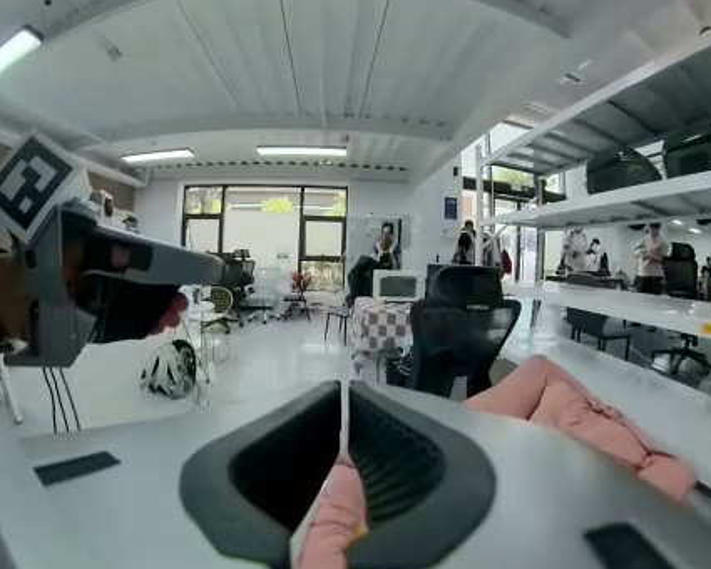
<question>Depth of the spot at x=230, y=266 from the viewer?
[A] 3.58 meters [B] 1.85 meters</question>
<answer>[A] 3.58 meters</answer>
<question>i need the depth for the spot at x=238, y=109
[A] 2.33 meters [B] 1.48 meters</question>
<answer>[A] 2.33 meters</answer>
<question>Compute the depth of the spot at x=345, y=64 in camera coordinates.
[A] 2.92 meters [B] 1.70 meters</question>
<answer>[B] 1.70 meters</answer>
<question>How far off is the spot at x=131, y=178 from whoever took this picture?
[A] 1.09 meters [B] 1.94 meters [C] 3.44 meters [D] 0.62 meters</question>
<answer>[C] 3.44 meters</answer>
